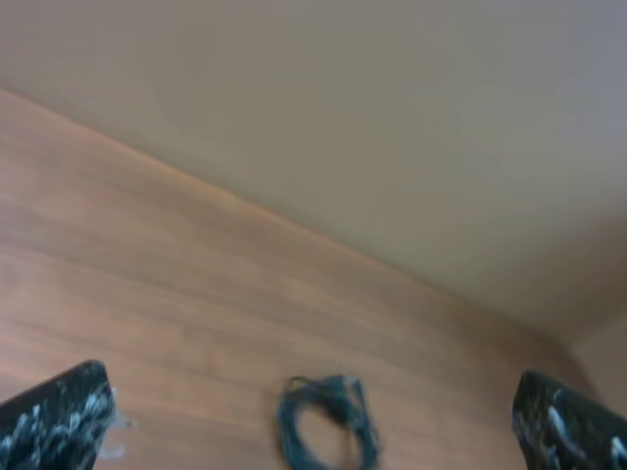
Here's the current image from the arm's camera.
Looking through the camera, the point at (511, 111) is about 638 millimeters away.
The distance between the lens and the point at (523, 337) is 916 millimeters.
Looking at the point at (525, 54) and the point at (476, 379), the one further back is the point at (476, 379).
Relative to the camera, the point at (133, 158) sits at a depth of 608 millimeters.
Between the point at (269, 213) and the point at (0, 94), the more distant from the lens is the point at (269, 213).
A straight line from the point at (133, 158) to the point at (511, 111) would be 564 millimeters long.
